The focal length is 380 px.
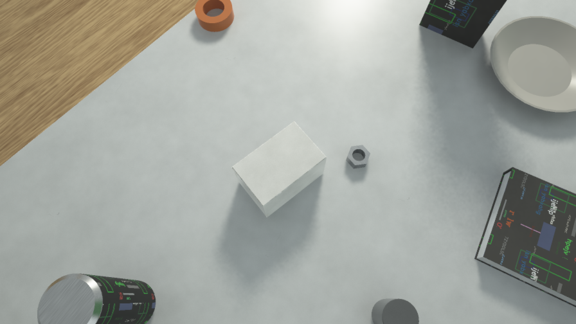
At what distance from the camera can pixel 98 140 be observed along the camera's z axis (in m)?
0.50

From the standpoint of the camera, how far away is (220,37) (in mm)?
555

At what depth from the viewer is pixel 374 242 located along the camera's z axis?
1.473ft

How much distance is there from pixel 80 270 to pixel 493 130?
54.6 cm

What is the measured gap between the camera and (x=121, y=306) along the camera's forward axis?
34.3 centimetres

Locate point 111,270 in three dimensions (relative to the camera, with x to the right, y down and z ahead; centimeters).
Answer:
(-20.8, 12.9, 44.4)

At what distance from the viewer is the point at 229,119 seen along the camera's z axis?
1.669ft

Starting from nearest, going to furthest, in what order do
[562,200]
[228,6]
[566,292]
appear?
[566,292], [562,200], [228,6]

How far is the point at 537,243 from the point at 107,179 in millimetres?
520

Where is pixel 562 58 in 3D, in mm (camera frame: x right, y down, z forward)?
(384, -145, 526)

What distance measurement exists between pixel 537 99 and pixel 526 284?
0.24 metres

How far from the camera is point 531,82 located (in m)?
0.51

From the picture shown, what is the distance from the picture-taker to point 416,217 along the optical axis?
1.503 feet

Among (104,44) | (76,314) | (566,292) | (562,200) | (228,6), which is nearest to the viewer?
(76,314)

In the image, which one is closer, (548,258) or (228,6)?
(548,258)

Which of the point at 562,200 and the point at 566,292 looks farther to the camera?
the point at 562,200

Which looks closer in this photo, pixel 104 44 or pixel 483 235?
pixel 483 235

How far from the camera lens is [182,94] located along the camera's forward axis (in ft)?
1.72

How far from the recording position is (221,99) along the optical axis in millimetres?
519

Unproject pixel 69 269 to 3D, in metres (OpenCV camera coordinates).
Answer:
(-0.259, 0.128, 0.445)

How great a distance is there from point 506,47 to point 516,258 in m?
0.29

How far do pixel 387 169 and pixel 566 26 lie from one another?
332 millimetres

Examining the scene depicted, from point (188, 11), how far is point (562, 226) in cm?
148.4
